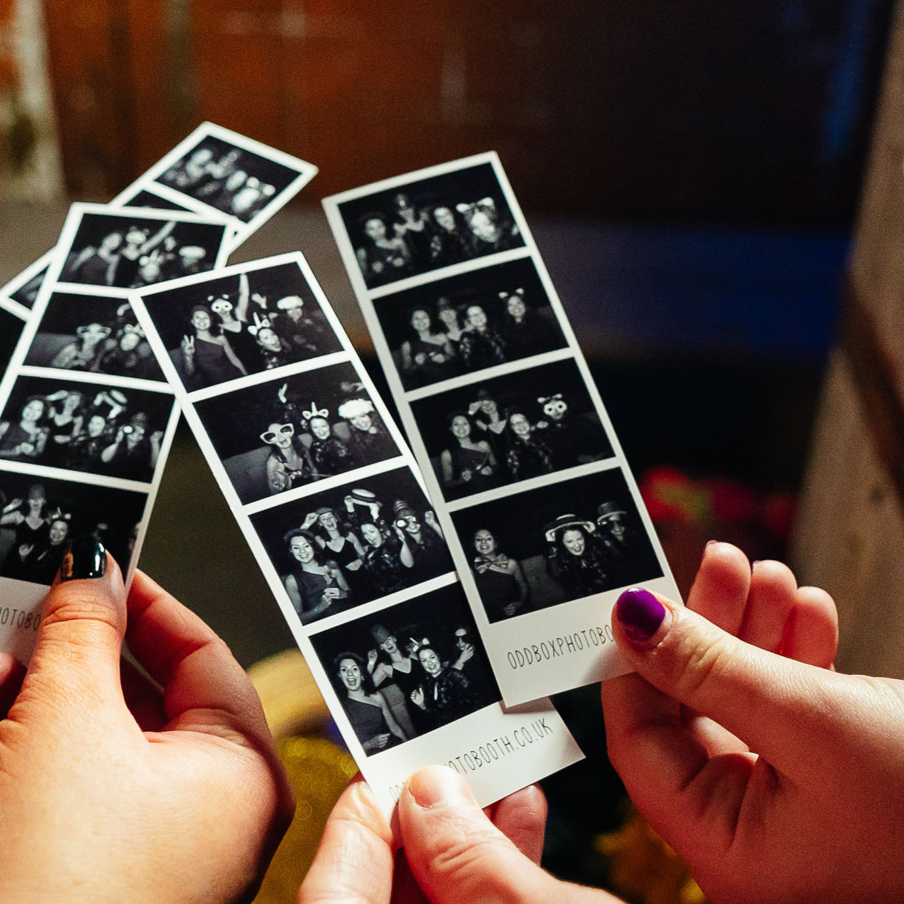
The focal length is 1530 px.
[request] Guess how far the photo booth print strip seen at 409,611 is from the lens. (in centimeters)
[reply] Approximately 40.1 cm
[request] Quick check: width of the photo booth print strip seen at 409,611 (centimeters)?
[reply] Approximately 4.3 cm
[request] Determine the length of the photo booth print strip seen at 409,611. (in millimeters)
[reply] Approximately 158 mm
